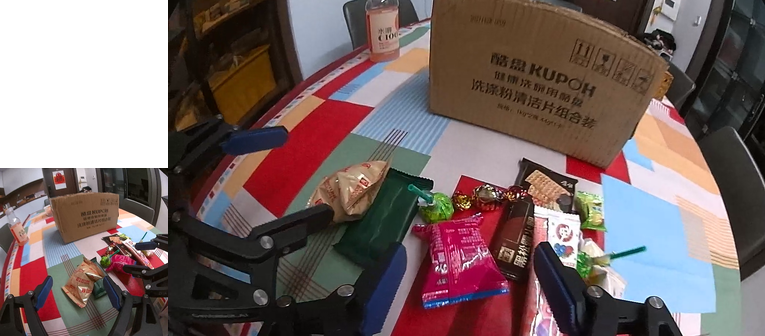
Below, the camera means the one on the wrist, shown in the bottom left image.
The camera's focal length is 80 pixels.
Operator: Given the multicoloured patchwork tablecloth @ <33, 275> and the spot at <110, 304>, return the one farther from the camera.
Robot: the multicoloured patchwork tablecloth @ <33, 275>
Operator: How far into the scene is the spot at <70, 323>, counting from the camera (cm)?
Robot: 10.0 cm
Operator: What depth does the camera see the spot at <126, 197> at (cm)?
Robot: 113.3 cm
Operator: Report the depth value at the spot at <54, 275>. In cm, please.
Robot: 18.1 cm
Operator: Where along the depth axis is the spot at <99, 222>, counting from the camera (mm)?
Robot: 260 mm
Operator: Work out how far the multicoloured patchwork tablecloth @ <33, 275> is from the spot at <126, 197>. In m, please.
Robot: 1.791 m
